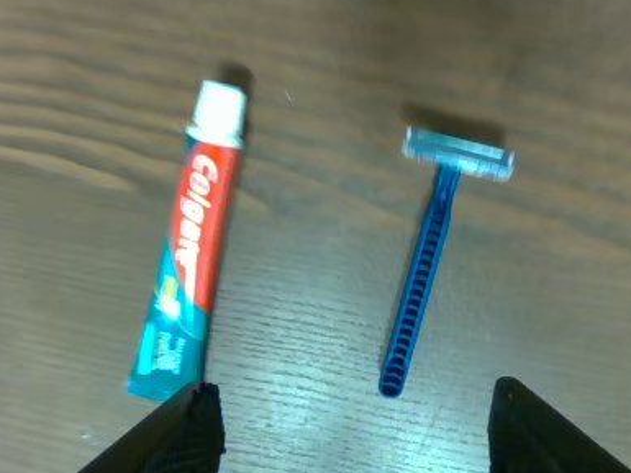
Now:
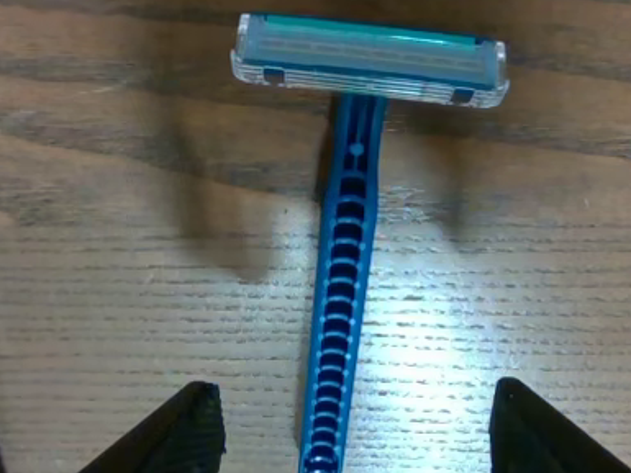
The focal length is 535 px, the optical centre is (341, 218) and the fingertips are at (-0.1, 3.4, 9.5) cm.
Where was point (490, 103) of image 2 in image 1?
[504, 180]
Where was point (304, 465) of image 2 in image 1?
[383, 376]
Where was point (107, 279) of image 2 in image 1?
[304, 247]
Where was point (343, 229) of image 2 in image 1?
[430, 234]
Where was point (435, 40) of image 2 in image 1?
[487, 148]
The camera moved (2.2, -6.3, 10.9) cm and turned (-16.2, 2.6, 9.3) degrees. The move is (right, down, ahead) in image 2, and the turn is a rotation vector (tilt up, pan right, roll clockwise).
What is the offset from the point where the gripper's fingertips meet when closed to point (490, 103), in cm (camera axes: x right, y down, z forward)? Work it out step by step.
In image 1: (504, 180)
Lens distortion: small
With the camera's turn undone = (504, 180) rotated by (16.2, -2.6, -9.3) degrees = (467, -4)
Parallax in y = -4 - 103 = -107 px
Pixels from centre = -4 - 218 = -222 px
Depth = (focal length * move down - pixels from centre * move ahead) / parallax = (535 * (-6.3) - (-222) * 10.9) / (-107) = (-3370.5 - (-2419.8)) / (-107) = -950.7 / (-107) = 8.9 cm
Right of the camera = (x - centre x) * depth / focal length = (490 - 341) * 8.9 / 535 = 2.5 cm
Down from the camera = (y - centre y) * depth / focal length = (103 - 218) * 8.9 / 535 = -1.9 cm
From the fingertips = (right, down, depth) - fingertips = (2.5, -1.9, 8.9) - (-0.1, 3.4, 9.5) = (2.6, -5.3, -0.6) cm
Is that point where the fingertips would close? no
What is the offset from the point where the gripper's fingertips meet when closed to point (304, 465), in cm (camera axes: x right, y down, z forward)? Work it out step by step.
In image 1: (383, 376)
Lens distortion: small
With the camera's turn undone = (383, 376) rotated by (16.2, -2.6, -9.3) degrees = (369, 214)
Parallax in y = 214 - 465 = -251 px
Pixels from centre = 214 - 218 = -4 px
Depth = (focal length * move down - pixels from centre * move ahead) / parallax = (535 * (-6.3) - (-4) * 10.9) / (-251) = (-3370.5 - (-43.6)) / (-251) = -3326.9 / (-251) = 13.3 cm
Right of the camera = (x - centre x) * depth / focal length = (304 - 341) * 13.3 / 535 = -0.9 cm
Down from the camera = (y - centre y) * depth / focal length = (465 - 218) * 13.3 / 535 = 6.1 cm
From the fingertips = (right, down, depth) - fingertips = (-0.9, 6.1, 13.3) - (-0.1, 3.4, 9.5) = (-0.8, 2.7, 3.8) cm
Is that point where the fingertips would close? no
